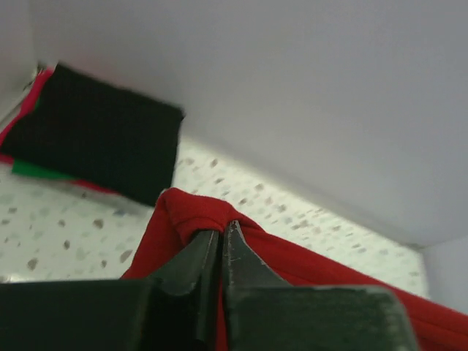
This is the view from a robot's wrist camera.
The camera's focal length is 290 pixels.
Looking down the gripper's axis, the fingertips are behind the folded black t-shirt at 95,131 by 300 mm.
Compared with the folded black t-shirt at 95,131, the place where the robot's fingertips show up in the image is lower.
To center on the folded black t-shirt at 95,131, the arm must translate left.
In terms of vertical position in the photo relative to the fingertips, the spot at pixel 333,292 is further down.
